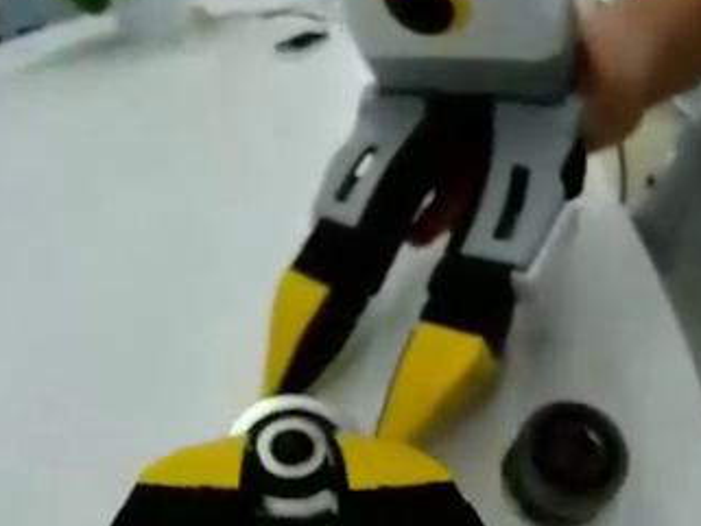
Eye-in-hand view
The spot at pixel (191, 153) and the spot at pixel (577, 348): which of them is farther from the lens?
the spot at pixel (191, 153)

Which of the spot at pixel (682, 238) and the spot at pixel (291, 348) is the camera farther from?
the spot at pixel (682, 238)

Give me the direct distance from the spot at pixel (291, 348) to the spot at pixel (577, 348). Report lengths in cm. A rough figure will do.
12 centimeters

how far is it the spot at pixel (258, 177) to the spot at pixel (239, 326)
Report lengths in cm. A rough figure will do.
13 centimeters

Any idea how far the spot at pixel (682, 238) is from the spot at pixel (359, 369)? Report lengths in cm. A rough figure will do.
23 centimeters

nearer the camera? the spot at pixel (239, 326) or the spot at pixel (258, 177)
the spot at pixel (239, 326)

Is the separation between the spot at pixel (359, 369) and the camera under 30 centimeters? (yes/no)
yes

